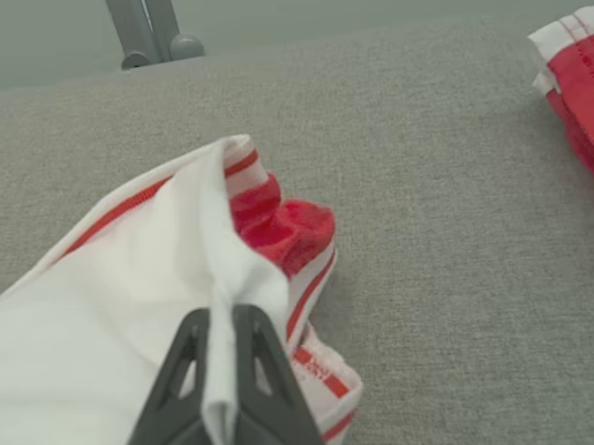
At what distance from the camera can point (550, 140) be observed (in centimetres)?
26.4

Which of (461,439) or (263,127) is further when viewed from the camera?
(263,127)

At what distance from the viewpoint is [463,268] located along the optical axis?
216 millimetres

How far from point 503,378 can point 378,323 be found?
0.042m

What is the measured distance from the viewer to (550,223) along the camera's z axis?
9.02 inches

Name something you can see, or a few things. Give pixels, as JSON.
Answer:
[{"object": "garment", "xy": [21, 429]}]

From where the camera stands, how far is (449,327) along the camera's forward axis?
0.652 ft

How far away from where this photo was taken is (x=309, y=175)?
0.843ft

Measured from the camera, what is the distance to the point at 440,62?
1.041 feet

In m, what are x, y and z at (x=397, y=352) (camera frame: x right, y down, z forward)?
(0.033, 0.043, 0.193)

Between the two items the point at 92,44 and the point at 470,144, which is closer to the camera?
the point at 470,144

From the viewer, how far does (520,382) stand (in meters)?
0.184

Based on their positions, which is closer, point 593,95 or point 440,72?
point 593,95

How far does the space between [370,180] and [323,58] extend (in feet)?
0.360

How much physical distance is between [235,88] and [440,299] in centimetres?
17.2

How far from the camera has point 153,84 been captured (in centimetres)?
33.2

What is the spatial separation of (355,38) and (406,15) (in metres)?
0.324

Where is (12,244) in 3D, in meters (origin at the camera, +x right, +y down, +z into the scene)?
(-0.129, 0.010, 0.242)
